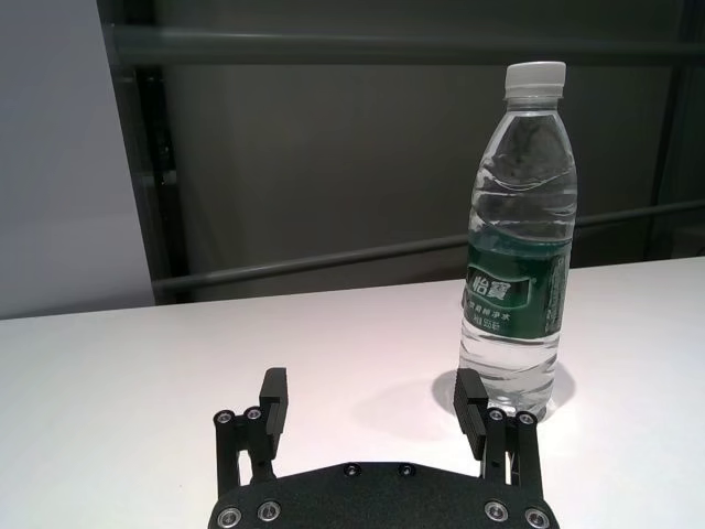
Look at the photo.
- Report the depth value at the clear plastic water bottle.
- 236mm
